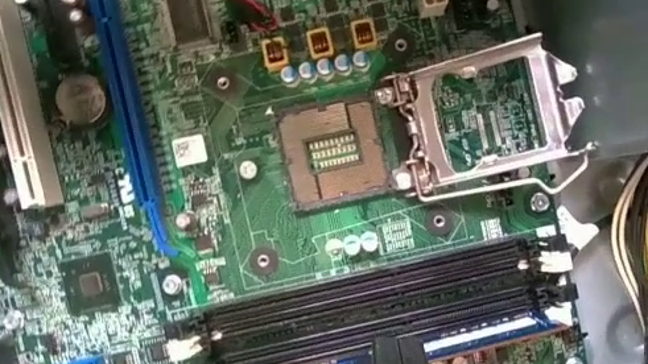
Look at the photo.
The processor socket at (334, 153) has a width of 4.0 cm.
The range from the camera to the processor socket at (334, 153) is 21.7 cm.
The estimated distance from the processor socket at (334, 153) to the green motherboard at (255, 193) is 3.7 cm.
